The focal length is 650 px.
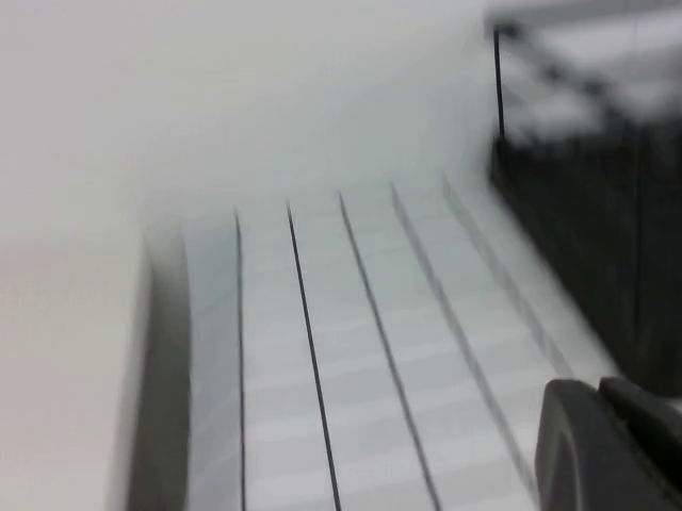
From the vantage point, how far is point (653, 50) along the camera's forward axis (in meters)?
0.607

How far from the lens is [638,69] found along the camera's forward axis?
24.20 inches

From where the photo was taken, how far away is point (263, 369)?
0.433 m

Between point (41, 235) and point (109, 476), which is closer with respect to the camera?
point (109, 476)

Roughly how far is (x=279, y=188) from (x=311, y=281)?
0.147 meters

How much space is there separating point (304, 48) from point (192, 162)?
0.146 meters

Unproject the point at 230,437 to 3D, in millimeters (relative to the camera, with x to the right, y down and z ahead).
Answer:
(-67, 105, 388)

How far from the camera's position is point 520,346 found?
0.423 metres

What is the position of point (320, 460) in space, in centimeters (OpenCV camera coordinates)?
(-1.3, 11.1, 36.4)

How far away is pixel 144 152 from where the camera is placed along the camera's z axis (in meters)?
0.588

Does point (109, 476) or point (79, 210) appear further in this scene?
point (79, 210)

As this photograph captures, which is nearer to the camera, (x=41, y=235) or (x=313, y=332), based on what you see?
(x=313, y=332)

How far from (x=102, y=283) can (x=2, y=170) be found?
14.4 centimetres

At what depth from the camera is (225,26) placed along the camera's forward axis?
21.27 inches

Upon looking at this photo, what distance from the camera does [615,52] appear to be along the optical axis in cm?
60.2

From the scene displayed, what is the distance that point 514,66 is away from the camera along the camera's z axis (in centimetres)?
60.1

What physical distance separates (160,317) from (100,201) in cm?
14.3

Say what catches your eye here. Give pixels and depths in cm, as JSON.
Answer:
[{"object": "gridded table", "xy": [352, 395], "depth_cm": 40.3}, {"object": "rack", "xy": [597, 213], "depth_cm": 51.3}]
